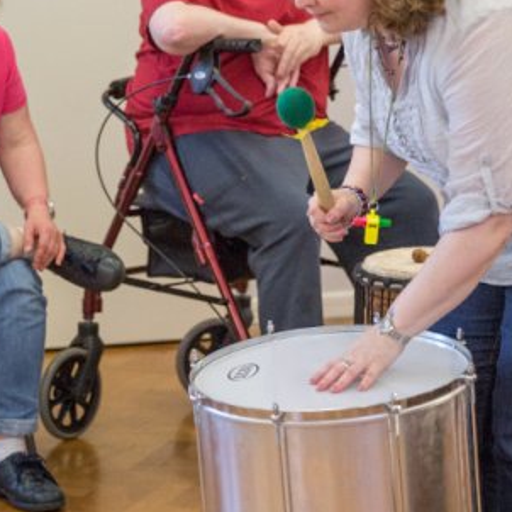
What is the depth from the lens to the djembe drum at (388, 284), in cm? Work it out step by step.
Edges: (418, 246), (358, 324)
Real span across the line of sight ≈ 18.0 cm
Span in the image = √((418 - 358)² + (324 - 246)²) = 98 px
Focal length ≈ 1820 px
Distance from the camera = focal length · real span / span in the image = 1820 · 18.0 / 98 = 334.3 cm
